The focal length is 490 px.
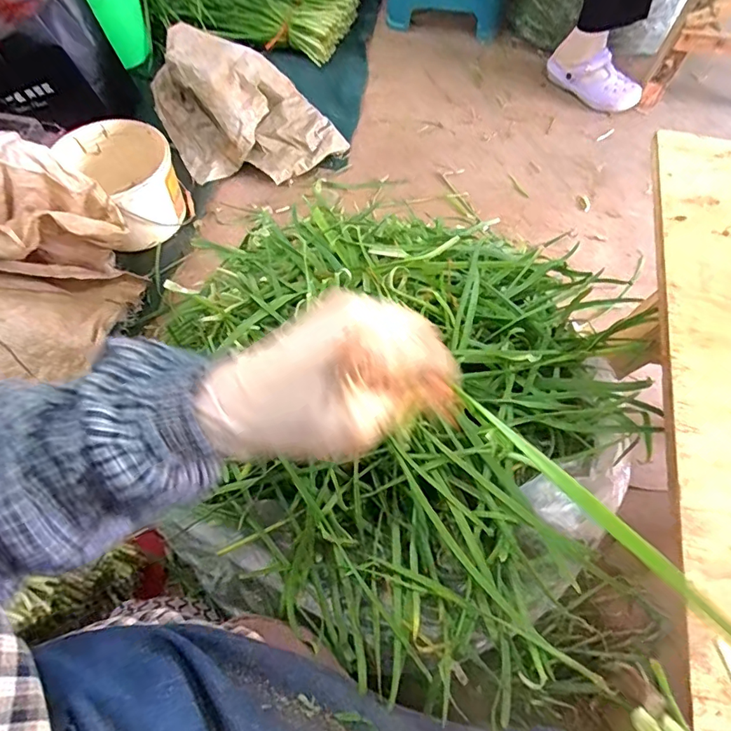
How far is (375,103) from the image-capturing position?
1.16 m

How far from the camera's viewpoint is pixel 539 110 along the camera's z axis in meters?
1.17

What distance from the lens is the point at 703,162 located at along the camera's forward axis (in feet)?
1.35

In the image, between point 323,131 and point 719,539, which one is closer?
point 719,539

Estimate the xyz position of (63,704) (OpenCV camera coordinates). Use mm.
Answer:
(-170, 191, 275)

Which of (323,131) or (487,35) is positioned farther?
(487,35)

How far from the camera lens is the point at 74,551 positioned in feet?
0.84

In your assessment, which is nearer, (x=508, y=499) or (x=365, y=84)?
(x=508, y=499)

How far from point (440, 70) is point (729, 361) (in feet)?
3.82

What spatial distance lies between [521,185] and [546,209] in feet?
0.26

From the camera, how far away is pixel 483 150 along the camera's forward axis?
110.2 cm

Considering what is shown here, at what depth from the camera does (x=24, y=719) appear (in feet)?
0.59

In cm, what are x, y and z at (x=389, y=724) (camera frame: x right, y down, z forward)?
(1.6, 23.2, 31.5)

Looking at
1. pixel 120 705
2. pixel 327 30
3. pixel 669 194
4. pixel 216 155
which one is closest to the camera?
pixel 120 705

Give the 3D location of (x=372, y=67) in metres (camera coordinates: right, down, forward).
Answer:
(0.017, -0.744, 1.215)

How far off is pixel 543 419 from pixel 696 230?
7.51 inches

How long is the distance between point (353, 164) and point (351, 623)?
0.93m

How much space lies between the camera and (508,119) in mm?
1160

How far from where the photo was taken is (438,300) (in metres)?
0.46

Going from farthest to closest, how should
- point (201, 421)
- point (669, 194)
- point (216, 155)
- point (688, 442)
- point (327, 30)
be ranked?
point (327, 30) → point (216, 155) → point (669, 194) → point (688, 442) → point (201, 421)

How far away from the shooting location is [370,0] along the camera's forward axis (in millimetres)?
1303

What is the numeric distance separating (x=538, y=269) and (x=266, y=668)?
1.465ft

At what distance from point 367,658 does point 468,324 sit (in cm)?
29.3
